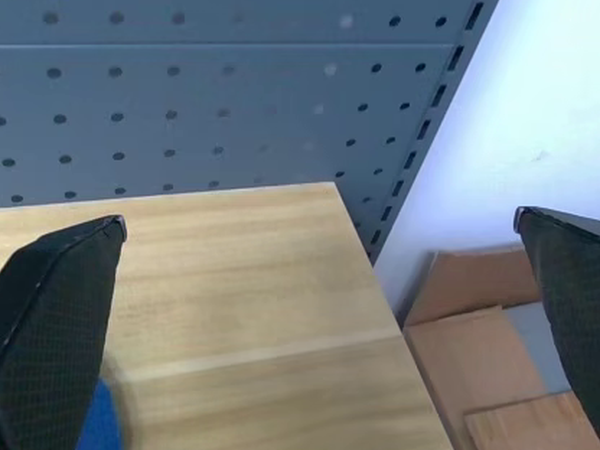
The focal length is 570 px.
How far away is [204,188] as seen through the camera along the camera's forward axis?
0.305m

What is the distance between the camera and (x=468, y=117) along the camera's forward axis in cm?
34.6

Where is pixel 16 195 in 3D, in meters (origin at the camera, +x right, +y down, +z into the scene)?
(-0.138, -0.014, 0.269)

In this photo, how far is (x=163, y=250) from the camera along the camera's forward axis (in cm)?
27.3

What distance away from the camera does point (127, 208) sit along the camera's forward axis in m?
0.283

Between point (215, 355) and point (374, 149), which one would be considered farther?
point (374, 149)

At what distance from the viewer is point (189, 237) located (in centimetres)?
28.2

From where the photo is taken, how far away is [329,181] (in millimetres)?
334

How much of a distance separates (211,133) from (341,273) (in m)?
0.095

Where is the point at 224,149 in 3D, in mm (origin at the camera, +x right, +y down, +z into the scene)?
(-39, -39, 289)

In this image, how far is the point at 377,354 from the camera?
0.878 feet

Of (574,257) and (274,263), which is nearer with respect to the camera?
(574,257)

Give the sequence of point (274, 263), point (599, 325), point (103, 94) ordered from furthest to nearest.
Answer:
point (274, 263), point (103, 94), point (599, 325)

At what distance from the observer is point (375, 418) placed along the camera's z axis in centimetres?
24.7

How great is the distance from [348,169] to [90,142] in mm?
146

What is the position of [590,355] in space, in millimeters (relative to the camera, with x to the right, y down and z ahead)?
(42, 19, 86)

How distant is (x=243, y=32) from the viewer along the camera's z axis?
0.232 metres

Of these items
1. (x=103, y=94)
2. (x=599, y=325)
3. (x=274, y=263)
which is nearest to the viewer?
(x=599, y=325)

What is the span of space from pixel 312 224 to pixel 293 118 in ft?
0.189

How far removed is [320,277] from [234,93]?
0.100 meters

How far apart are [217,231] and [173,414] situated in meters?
0.094

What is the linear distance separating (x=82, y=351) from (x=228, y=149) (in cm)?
21.5

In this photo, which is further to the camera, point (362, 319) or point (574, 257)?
point (362, 319)
